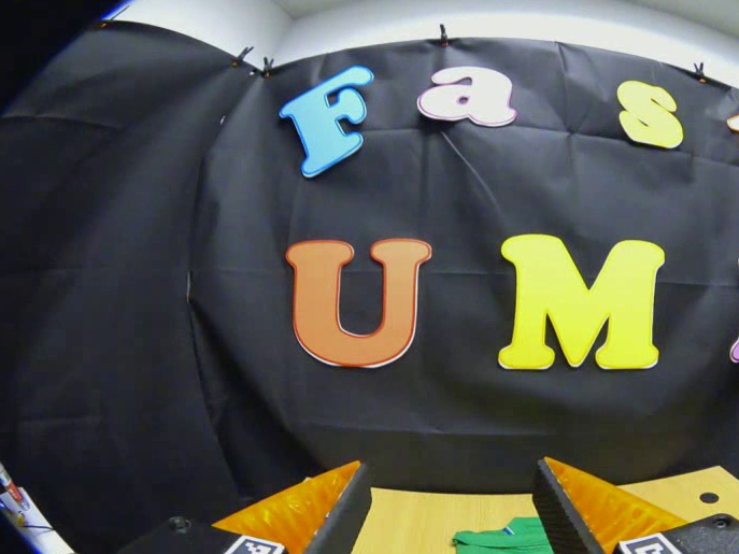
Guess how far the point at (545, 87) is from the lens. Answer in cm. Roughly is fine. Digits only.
63
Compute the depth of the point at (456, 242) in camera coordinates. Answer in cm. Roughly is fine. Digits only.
65
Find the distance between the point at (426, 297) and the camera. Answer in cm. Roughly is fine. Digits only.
65
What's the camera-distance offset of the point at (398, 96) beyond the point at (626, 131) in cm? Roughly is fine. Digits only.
17
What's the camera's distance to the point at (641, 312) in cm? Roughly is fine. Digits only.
51
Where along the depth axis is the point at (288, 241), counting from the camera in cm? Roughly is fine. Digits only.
74
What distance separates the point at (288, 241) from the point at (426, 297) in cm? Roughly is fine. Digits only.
33
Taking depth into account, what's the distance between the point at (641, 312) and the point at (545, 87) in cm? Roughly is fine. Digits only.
63
